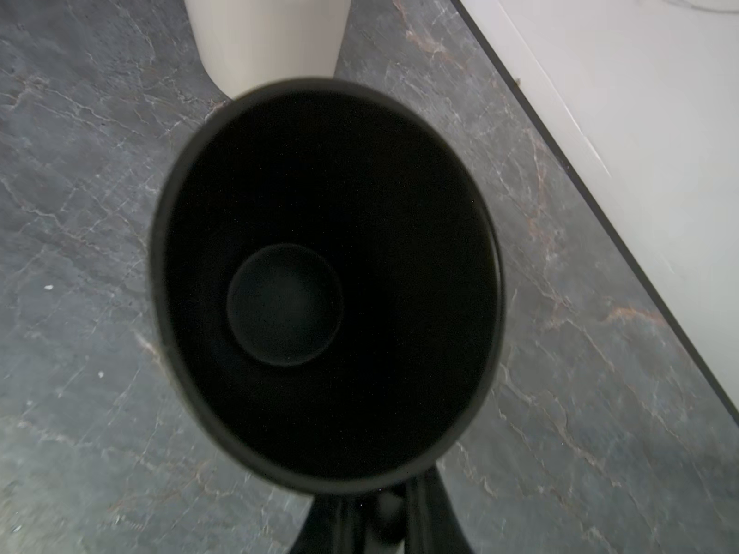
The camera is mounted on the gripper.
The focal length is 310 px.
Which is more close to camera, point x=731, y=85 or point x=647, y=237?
point x=731, y=85

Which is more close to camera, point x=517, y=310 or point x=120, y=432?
point x=120, y=432

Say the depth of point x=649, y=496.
9.3 in

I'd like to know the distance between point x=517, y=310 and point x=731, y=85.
8.0 in

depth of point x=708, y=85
8.3 in

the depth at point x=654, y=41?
8.7 in

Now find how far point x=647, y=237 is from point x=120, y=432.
16.6 in

